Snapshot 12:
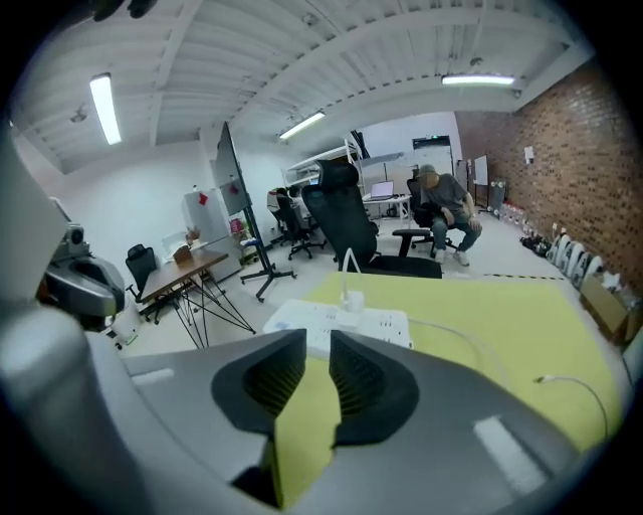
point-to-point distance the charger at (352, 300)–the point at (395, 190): 460cm
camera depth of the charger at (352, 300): 17cm
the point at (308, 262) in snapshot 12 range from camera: 232cm
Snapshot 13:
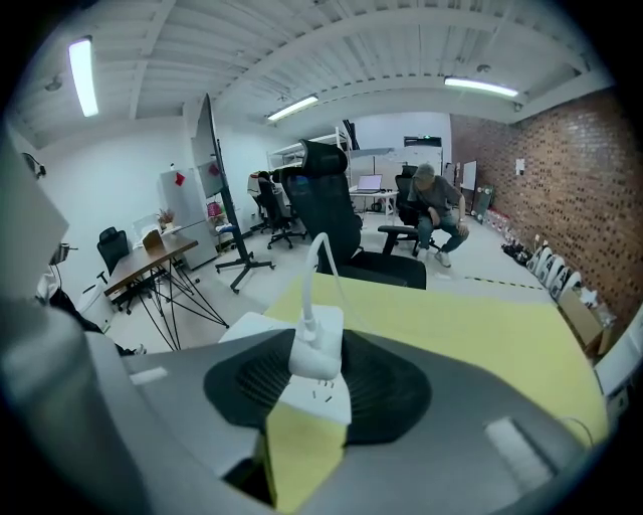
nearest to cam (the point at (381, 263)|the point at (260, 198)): the point at (381, 263)
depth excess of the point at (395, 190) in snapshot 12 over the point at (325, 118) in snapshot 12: 111cm
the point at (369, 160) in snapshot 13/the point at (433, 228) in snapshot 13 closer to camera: the point at (433, 228) in snapshot 13
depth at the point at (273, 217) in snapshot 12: 368cm
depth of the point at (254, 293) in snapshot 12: 178cm
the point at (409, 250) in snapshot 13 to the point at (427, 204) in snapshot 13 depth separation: 47cm
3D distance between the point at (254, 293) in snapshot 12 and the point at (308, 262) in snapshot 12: 90cm
